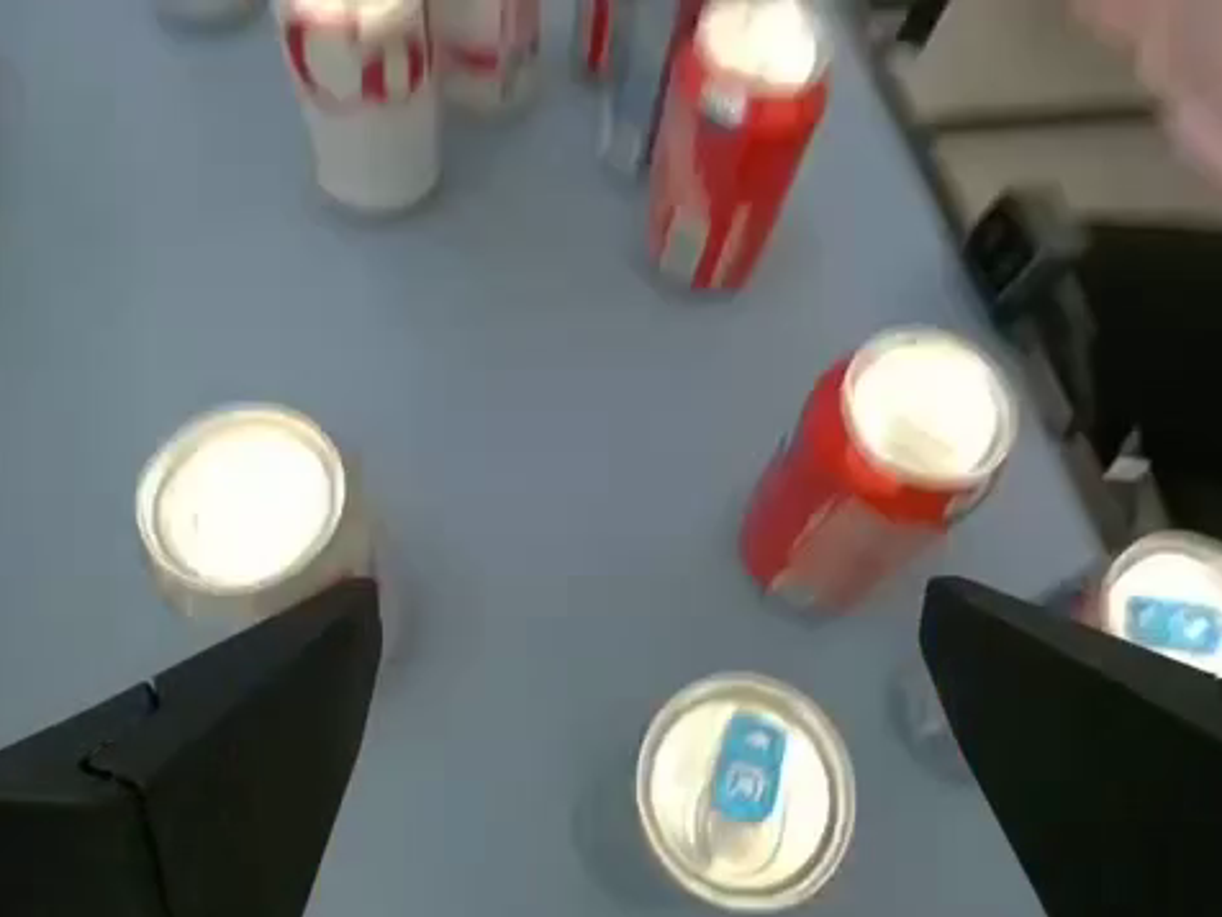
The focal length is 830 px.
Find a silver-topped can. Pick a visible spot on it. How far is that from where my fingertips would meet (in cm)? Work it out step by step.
Where the fingertips would meet: pixel (652, 615), depth ≈ 11.0 cm
Silver-topped can: pixel (242, 502), depth ≈ 22.0 cm
Forward = object depth - fingertip depth = 22.0 - 11.0 = 11.0 cm
Right of the fingertips ≈ -9.8 cm
Down from the fingertips ≈ -1.1 cm
Total distance = sqrt(forward^2 + right^2 + down^2) = sqrt(11.0^2 + (-9.8)^2 + (-1.1)^2) = 14.8 cm
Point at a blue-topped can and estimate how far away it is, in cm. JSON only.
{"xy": [743, 769], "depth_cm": 18.1}
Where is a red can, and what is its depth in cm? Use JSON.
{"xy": [874, 476], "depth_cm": 25.0}
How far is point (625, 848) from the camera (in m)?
0.301
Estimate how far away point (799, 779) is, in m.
0.182
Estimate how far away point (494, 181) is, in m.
0.446
